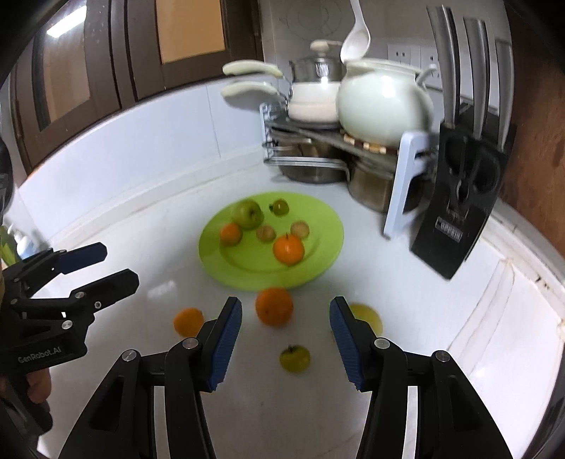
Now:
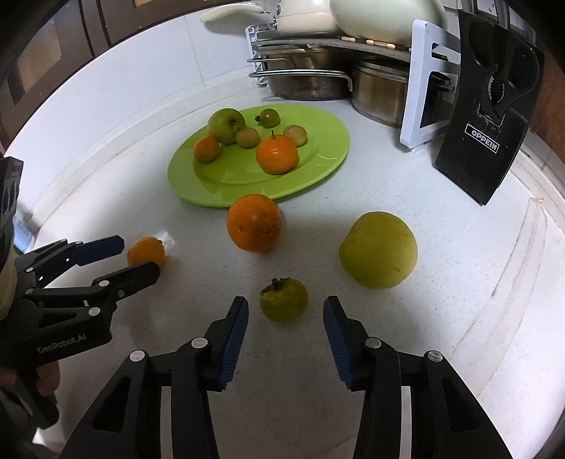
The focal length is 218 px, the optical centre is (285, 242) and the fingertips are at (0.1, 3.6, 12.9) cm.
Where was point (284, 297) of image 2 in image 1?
[296, 356]
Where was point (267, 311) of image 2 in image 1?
[283, 364]
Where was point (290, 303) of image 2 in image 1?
[299, 360]
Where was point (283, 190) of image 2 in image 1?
[294, 281]
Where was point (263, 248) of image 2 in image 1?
[279, 324]
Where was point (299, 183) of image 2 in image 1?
[306, 276]
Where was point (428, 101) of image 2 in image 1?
[410, 193]
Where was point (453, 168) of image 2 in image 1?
[425, 253]
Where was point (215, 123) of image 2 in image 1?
[237, 211]
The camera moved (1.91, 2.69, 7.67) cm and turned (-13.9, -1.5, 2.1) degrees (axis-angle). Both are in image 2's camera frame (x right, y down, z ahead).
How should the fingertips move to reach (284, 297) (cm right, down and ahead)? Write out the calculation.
Same point in image 1: (296, 356)
Lens distortion: too large to triangulate
Depth ≈ 12.2 cm
Right of the camera = (x − centre x) × depth / focal length = (284 − 285) × 12.2 / 218 = -0.1 cm
Down from the camera = (y − centre y) × depth / focal length = (297 − 242) × 12.2 / 218 = 3.1 cm
From the fingertips = (right, down, depth) − fingertips = (-0.1, 3.1, 12.2) − (0.1, 3.6, 12.9) = (-0.2, -0.5, -0.7) cm
Between the fingers? yes
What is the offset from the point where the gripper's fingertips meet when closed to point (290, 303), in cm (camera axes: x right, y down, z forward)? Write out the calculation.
Same point in image 1: (299, 360)
Lens distortion: too large to triangulate
Depth ≈ 12.2 cm
Right of the camera = (x − centre x) × depth / focal length = (290 − 285) × 12.2 / 218 = 0.3 cm
Down from the camera = (y − centre y) × depth / focal length = (303 − 242) × 12.2 / 218 = 3.4 cm
From the fingertips = (right, down, depth) − fingertips = (0.3, 3.4, 12.2) − (0.1, 3.6, 12.9) = (0.2, -0.2, -0.7) cm
Between the fingers? yes
